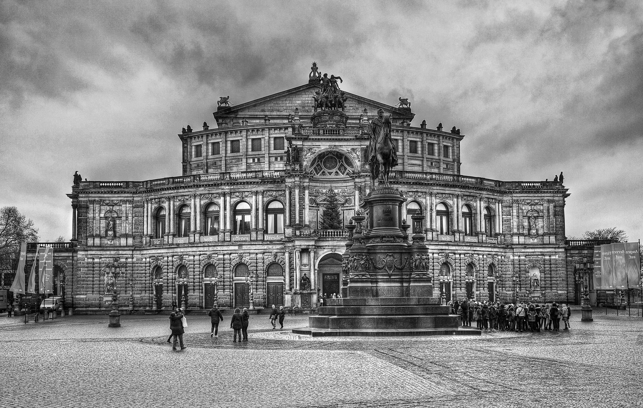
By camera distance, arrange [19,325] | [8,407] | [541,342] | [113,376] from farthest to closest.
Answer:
[19,325] → [541,342] → [113,376] → [8,407]

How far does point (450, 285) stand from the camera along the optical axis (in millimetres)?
77188

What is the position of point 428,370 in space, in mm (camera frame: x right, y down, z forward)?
(2902, 4544, 20016)

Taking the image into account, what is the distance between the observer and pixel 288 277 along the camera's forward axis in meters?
72.8

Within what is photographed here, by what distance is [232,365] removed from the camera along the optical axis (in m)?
22.2

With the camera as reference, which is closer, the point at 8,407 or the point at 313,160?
the point at 8,407

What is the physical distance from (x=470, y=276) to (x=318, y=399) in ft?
213

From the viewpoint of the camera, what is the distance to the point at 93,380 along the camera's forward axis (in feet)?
62.6

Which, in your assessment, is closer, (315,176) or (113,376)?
(113,376)

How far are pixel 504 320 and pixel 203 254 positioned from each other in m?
43.1

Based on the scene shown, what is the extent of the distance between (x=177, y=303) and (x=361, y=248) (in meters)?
47.8

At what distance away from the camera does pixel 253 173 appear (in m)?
78.6

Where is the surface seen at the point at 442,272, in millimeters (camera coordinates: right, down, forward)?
(12621, 7181, 76938)

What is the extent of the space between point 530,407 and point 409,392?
2.93 metres

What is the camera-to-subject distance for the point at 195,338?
114 feet

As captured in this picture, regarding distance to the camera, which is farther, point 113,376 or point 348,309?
point 348,309

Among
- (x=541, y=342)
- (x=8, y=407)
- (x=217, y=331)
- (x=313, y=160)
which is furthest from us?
(x=313, y=160)

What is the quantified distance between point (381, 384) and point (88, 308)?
2638 inches

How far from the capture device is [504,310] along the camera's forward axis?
135ft

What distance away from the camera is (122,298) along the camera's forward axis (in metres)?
79.9

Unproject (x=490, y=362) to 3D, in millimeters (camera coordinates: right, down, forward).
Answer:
(5078, 4755, 22094)

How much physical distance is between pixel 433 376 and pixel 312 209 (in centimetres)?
5614

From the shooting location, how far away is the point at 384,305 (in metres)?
33.0
